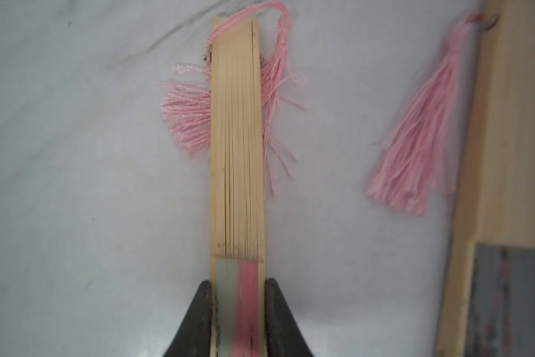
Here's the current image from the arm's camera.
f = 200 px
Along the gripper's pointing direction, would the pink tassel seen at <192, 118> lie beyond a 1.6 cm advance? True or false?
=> True.
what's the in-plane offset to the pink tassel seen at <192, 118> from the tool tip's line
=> 2.4 cm to the left / 6.6 cm up.
